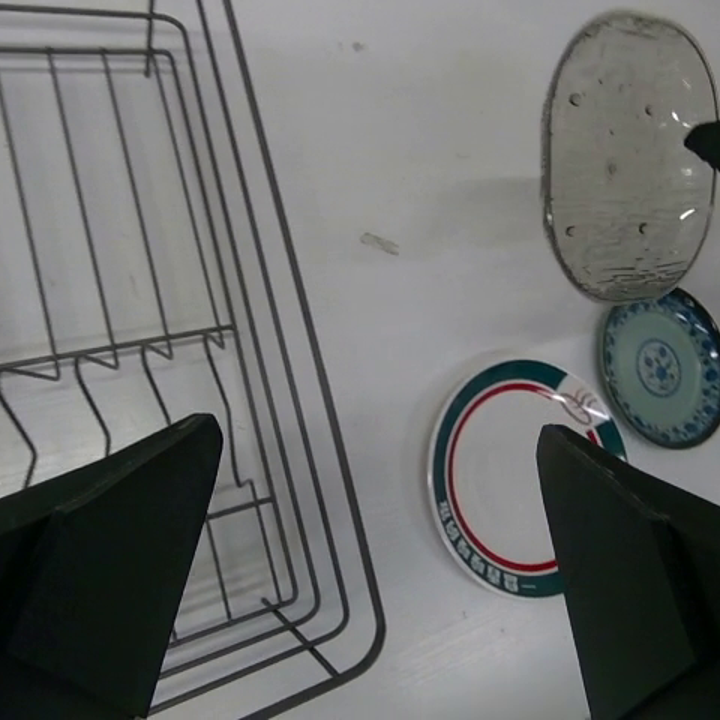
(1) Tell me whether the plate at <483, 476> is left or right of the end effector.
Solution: right
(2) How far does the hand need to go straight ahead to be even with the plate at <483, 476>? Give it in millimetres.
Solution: about 134 mm
